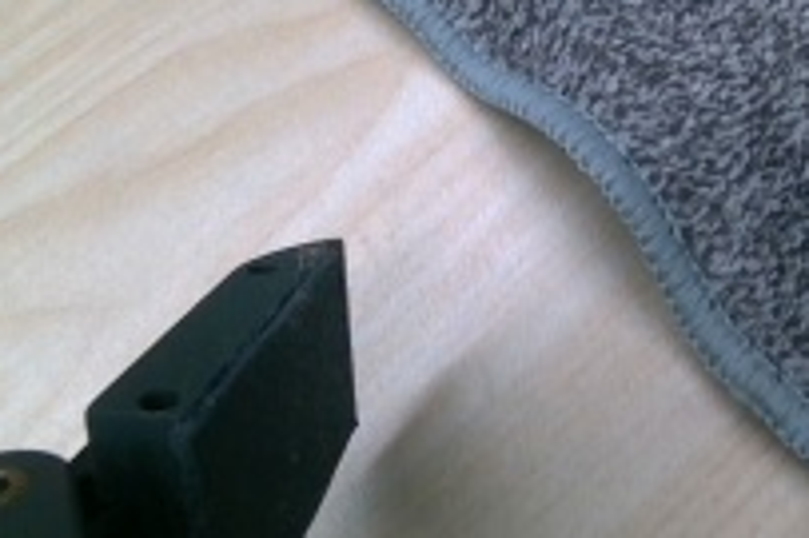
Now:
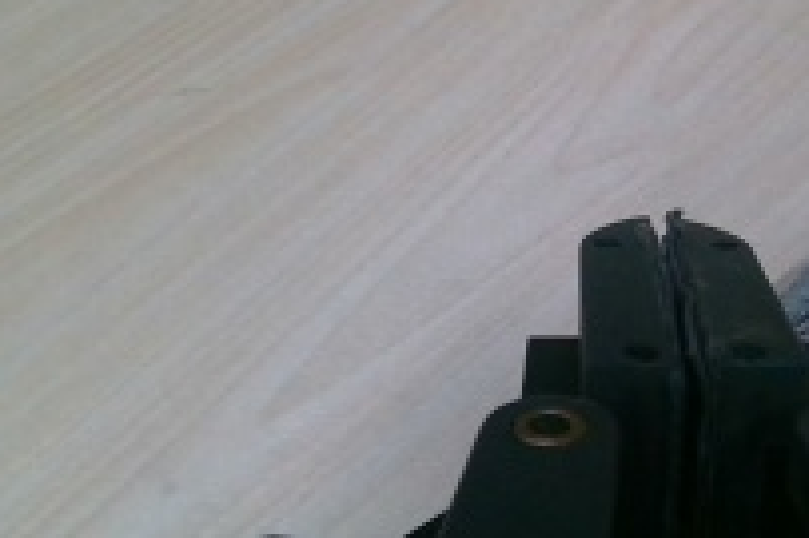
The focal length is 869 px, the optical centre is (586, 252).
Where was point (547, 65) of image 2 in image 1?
out of view
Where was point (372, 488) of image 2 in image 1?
out of view
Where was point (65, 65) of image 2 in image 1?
out of view
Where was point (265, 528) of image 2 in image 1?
out of view
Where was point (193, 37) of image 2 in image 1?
out of view
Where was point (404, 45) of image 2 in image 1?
out of view
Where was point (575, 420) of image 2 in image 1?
on the gripper
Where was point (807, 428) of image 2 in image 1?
on the gripper
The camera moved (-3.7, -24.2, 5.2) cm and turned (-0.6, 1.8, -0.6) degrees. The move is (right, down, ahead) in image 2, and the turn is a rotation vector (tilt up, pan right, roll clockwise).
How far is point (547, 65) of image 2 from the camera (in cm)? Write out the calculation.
Same point in image 1: out of view, so can't triangulate
Depth by eye ≈ 18.8 cm
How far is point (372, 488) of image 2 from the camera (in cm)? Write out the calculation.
Same point in image 1: out of view, so can't triangulate
Depth by eye ≈ 15.5 cm
